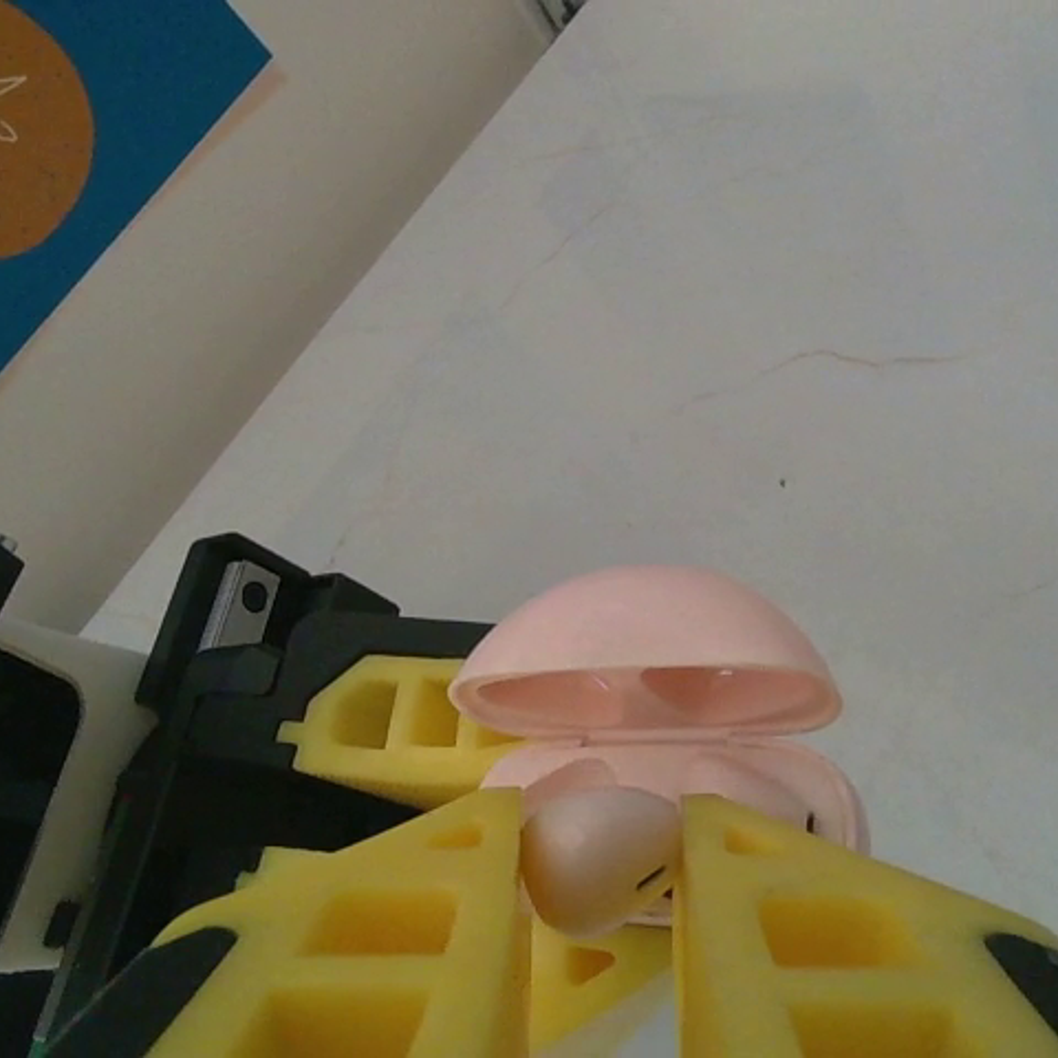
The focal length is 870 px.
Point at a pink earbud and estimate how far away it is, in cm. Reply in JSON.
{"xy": [596, 847], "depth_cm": 7.7}
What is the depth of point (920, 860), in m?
0.265
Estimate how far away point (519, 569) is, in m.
0.417
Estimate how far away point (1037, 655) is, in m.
0.278
